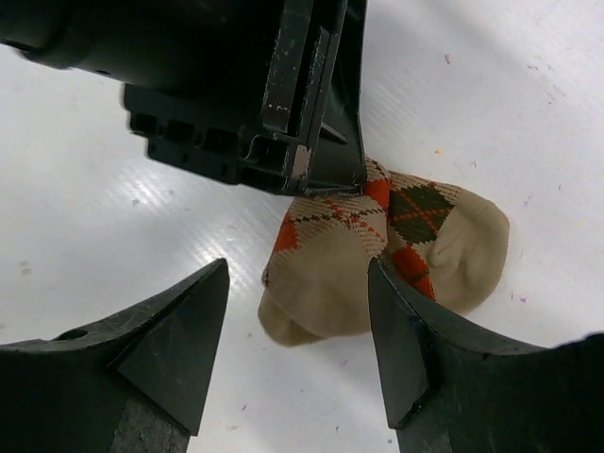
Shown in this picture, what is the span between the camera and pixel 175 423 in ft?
0.306

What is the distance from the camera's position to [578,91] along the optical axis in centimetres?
21.3

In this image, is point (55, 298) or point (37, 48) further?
point (55, 298)

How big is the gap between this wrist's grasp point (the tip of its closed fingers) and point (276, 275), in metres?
0.024

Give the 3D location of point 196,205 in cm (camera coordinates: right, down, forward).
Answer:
(-7.0, -1.2, 22.8)

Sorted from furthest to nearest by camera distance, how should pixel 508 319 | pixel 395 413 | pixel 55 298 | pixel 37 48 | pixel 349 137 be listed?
pixel 55 298, pixel 508 319, pixel 349 137, pixel 395 413, pixel 37 48

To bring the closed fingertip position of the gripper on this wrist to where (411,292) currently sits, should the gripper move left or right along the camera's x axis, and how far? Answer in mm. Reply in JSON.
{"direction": "right", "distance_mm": 35}

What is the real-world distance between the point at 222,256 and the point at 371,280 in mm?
116

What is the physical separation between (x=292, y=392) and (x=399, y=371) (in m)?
0.143

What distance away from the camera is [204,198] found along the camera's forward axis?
228 millimetres

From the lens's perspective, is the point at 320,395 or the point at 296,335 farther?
the point at 320,395

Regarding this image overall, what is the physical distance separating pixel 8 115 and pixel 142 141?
96 millimetres

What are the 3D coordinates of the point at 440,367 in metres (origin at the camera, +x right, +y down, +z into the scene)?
(0.023, 0.025, 0.064)

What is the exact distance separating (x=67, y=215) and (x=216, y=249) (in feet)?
0.331

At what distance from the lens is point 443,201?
201 mm

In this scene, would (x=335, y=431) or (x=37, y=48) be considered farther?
(x=335, y=431)

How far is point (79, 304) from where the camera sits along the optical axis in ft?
0.761

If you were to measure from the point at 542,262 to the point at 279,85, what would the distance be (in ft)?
0.624

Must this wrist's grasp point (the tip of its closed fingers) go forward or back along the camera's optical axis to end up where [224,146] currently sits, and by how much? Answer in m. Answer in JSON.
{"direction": "back", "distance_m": 0.038}

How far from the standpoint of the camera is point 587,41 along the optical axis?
0.213m

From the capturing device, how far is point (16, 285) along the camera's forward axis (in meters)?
0.236

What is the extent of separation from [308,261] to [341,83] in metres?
0.077

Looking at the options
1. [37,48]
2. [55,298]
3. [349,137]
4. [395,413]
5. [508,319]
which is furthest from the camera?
[55,298]

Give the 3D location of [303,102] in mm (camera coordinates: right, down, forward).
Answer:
(-2, -35, 105)

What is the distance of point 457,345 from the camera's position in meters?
0.067

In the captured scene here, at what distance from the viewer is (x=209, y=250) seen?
0.743 feet

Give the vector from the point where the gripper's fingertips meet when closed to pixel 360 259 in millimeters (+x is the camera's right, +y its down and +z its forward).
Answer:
(29, -2, 24)
